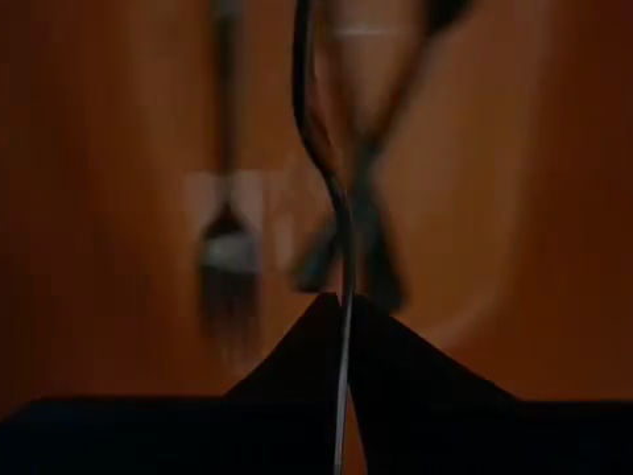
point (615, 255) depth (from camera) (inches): 6
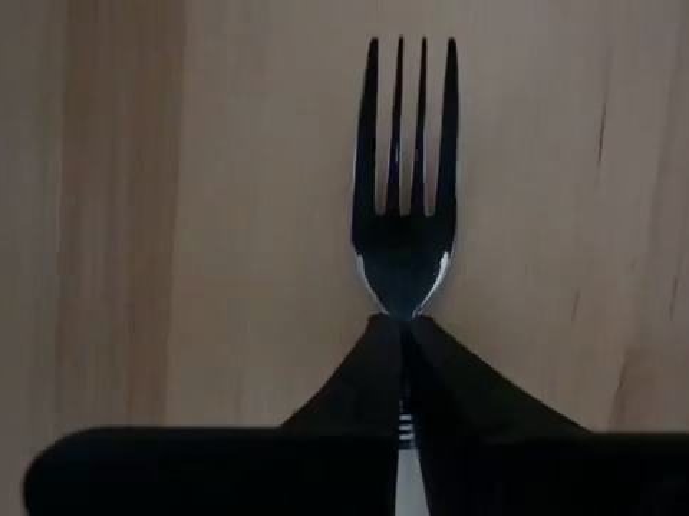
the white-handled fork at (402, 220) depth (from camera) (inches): 4
